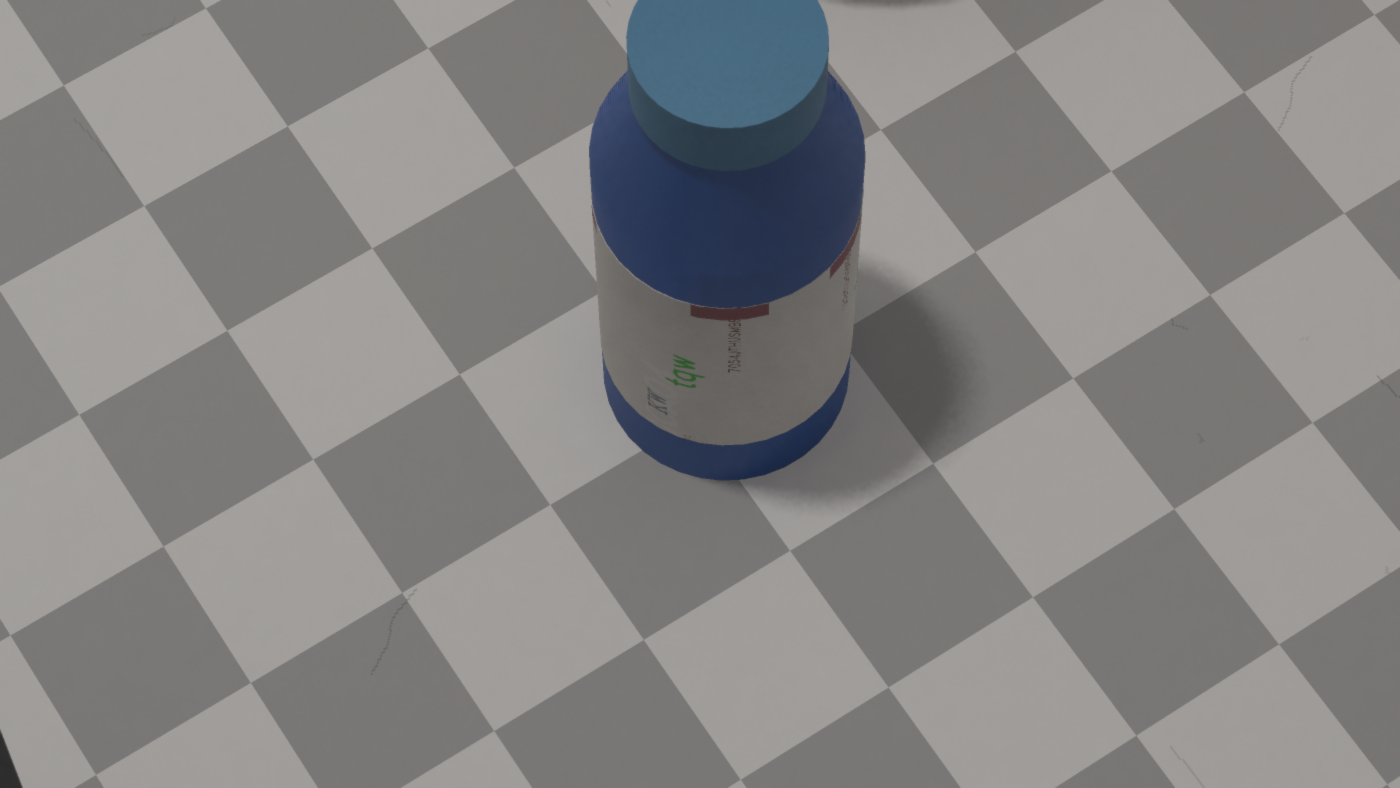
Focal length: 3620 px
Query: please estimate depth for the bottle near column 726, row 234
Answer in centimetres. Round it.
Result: 55
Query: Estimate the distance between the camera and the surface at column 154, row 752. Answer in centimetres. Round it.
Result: 61
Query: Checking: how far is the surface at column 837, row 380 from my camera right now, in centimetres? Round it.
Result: 62
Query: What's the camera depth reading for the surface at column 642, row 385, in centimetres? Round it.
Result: 60
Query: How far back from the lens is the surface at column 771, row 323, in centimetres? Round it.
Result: 57
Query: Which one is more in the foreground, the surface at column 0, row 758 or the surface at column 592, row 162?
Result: surface at column 0, row 758
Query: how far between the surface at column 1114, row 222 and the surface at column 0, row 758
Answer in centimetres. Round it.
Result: 27
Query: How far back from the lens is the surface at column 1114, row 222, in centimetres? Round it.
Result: 65
